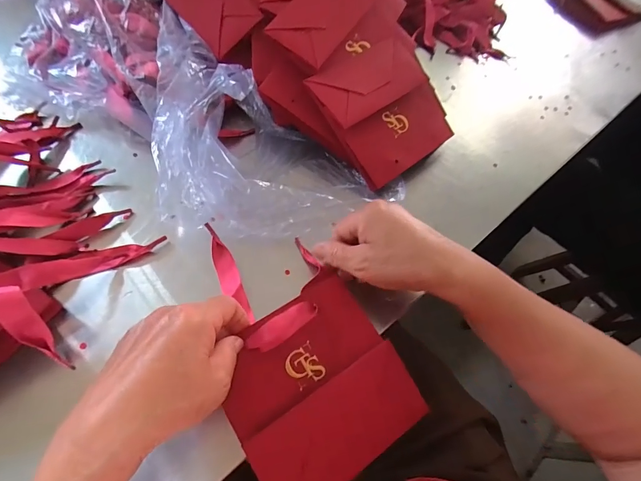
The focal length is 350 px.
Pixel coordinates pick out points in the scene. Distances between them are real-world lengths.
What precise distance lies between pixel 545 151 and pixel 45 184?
59.2 centimetres

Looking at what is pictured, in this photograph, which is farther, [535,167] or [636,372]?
[535,167]

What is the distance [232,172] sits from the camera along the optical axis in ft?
1.126

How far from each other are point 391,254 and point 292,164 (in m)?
0.184

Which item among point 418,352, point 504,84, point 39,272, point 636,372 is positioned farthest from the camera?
point 504,84

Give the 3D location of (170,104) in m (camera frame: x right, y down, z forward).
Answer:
(-0.150, -0.136, 0.349)

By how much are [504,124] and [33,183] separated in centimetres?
57.5

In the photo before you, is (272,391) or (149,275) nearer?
(272,391)

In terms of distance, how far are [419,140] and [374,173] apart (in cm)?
7.8

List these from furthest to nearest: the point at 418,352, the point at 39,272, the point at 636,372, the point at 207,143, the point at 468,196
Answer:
the point at 418,352 → the point at 468,196 → the point at 207,143 → the point at 39,272 → the point at 636,372

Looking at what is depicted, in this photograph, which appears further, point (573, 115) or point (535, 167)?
point (573, 115)

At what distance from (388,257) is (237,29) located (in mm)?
322

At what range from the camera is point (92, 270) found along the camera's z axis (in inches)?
12.48

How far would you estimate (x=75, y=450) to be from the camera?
0.576 feet

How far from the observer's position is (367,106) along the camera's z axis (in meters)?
0.386

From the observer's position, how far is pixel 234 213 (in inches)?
13.97

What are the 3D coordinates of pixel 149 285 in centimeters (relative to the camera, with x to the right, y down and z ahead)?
(-15.9, 4.2, 32.5)

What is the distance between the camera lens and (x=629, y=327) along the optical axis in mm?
762

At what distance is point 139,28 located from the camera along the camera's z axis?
0.393 meters

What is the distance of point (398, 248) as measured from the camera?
26.8 centimetres

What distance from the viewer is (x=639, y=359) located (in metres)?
0.262

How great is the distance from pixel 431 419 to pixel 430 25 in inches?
22.14

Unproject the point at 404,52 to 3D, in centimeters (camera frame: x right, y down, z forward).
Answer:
(10.3, -23.0, 42.6)
